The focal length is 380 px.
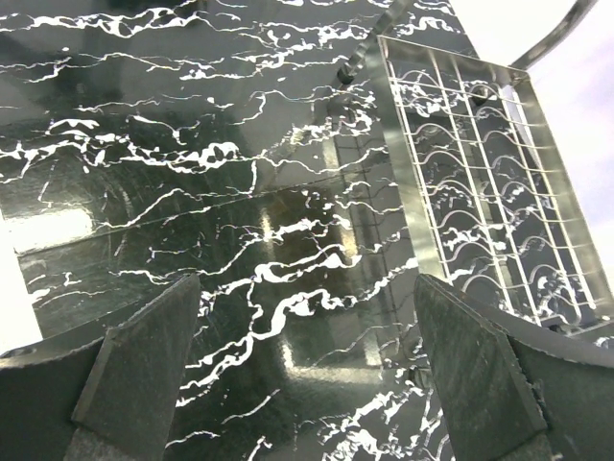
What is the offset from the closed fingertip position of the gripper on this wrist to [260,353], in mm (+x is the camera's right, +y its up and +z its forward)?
(-43, -87, 184)

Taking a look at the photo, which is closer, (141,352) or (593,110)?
(141,352)

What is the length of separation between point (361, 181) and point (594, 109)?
38.4cm

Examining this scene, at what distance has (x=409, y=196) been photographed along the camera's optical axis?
386 mm

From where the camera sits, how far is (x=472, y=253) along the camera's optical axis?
491mm

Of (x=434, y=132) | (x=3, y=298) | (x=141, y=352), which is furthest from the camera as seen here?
(x=434, y=132)

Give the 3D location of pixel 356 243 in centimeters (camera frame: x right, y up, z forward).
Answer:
(5.0, -1.0, 41.6)

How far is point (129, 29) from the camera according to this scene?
0.374 m

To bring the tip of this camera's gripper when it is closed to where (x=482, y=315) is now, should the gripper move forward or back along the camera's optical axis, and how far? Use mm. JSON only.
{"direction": "back", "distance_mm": 52}

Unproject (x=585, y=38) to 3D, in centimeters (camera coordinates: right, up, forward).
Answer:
(38.9, 27.7, 52.6)

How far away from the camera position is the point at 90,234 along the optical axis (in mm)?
303

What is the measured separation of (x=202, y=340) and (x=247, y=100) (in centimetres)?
25.5

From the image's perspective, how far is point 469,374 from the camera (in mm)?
98

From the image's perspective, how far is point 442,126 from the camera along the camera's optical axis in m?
0.546

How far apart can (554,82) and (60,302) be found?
0.693 meters

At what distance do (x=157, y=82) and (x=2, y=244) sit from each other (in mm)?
200

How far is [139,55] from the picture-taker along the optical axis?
37.0cm

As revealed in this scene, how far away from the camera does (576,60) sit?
0.541 metres

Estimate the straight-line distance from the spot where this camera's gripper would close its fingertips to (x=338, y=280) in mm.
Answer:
245

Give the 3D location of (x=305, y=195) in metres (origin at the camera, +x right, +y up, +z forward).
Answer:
(-0.006, 0.042, 0.405)

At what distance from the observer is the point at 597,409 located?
55mm

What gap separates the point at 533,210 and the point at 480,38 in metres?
0.315

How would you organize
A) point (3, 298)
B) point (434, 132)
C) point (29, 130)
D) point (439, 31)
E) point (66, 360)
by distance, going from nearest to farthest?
point (66, 360), point (3, 298), point (29, 130), point (434, 132), point (439, 31)

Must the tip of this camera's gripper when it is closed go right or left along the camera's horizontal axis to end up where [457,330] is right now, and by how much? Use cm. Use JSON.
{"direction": "right", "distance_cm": 4.3}

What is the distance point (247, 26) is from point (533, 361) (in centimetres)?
47.5

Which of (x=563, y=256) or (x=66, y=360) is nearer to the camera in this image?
(x=66, y=360)

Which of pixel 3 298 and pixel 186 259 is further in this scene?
pixel 186 259
